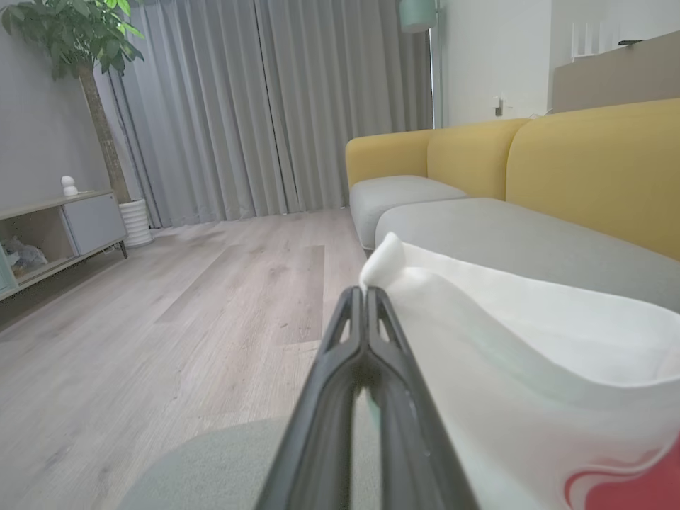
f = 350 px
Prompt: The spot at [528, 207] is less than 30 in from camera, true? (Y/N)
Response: N

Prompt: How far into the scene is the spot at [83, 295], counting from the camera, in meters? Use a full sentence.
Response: The distance from the camera to the spot at [83, 295] is 1.924 m.

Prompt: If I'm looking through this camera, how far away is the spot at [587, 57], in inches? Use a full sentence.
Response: The distance from the camera to the spot at [587, 57] is 52.1 in.

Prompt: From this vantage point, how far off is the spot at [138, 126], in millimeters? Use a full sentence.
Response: The estimated depth of the spot at [138, 126] from the camera is 3336 mm.

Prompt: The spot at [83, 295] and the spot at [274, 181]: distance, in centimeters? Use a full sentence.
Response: Taking depth into account, the spot at [83, 295] and the spot at [274, 181] are 199.4 cm apart.

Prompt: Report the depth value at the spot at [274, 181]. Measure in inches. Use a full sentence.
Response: The distance between the lens and the spot at [274, 181] is 138.2 in.

